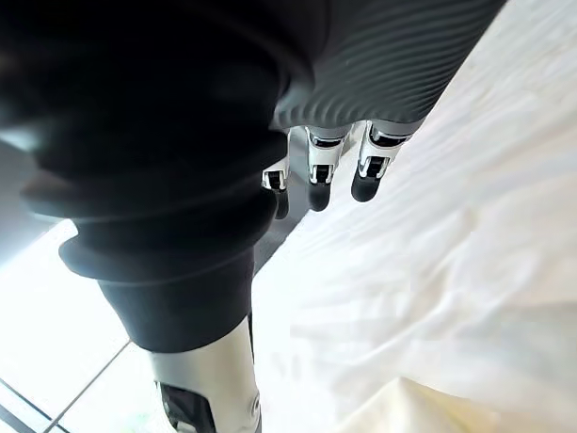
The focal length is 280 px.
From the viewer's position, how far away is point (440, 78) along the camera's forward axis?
0.256 ft

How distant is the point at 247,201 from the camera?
61 millimetres

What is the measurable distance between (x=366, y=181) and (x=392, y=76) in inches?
3.52

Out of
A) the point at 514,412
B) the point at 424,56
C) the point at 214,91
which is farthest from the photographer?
the point at 514,412

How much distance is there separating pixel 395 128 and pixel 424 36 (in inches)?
1.88

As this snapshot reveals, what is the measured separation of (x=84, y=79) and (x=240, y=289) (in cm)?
5.2

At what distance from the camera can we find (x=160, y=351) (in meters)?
0.070

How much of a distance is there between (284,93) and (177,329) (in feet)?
0.202

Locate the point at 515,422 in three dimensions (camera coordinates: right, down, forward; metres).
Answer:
(0.077, 0.070, 0.093)

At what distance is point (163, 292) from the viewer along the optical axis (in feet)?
0.205

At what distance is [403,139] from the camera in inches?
4.79

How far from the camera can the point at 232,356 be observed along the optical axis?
0.252 feet

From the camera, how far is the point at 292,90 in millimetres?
68

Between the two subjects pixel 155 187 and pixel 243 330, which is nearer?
pixel 155 187

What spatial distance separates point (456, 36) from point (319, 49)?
0.099ft

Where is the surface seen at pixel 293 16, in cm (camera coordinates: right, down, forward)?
(0.1, -3.5, 5.0)

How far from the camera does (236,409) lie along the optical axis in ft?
0.266

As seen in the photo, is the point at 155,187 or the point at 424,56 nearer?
the point at 155,187

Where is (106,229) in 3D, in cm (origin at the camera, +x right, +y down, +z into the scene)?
(-3.5, 0.3, 5.4)

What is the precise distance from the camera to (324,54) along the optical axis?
0.209 feet

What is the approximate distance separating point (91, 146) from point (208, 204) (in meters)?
0.021

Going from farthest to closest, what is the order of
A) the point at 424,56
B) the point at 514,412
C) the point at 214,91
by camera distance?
the point at 514,412 → the point at 424,56 → the point at 214,91
